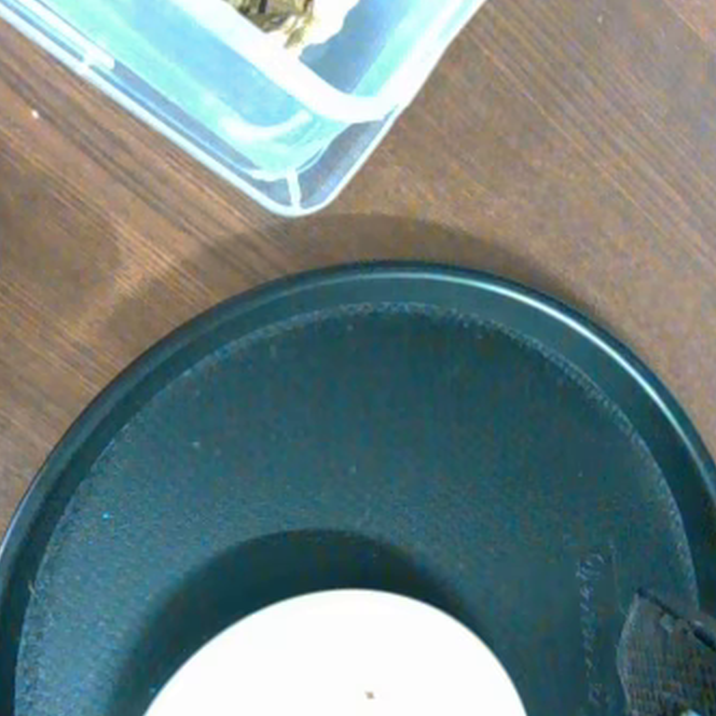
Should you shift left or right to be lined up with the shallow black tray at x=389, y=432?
I'm going with right.
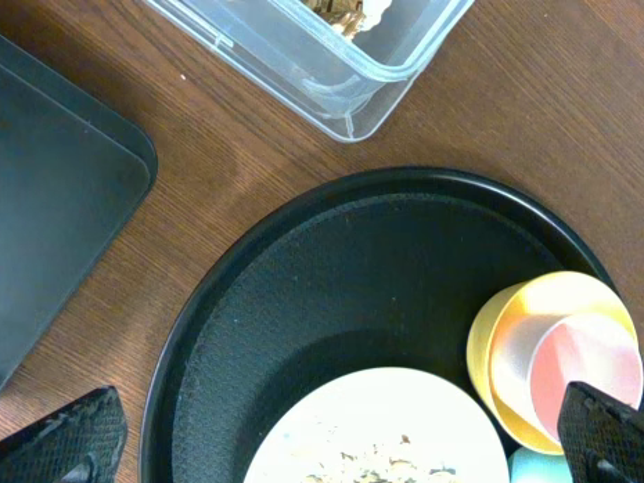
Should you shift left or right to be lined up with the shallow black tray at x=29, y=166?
I'm going with left.
